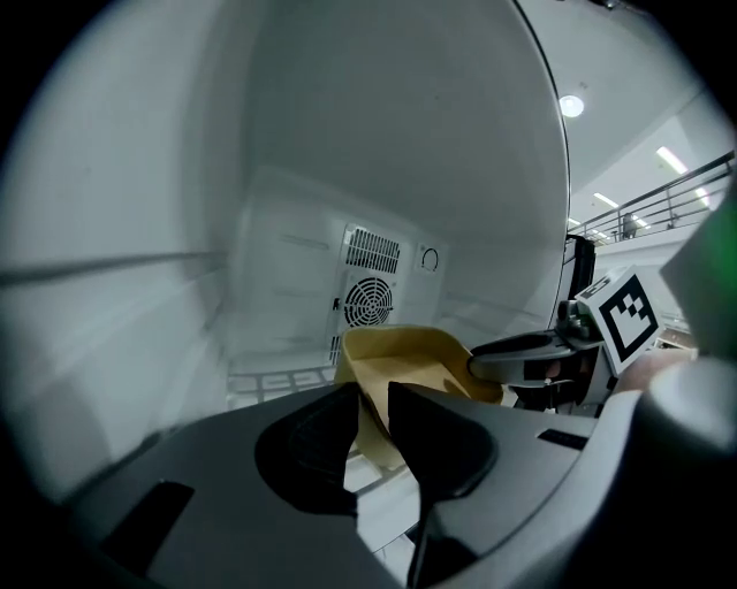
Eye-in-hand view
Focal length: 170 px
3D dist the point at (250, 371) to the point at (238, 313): 7.4 centimetres
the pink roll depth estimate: no pink roll visible
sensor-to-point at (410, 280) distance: 29.3 centimetres
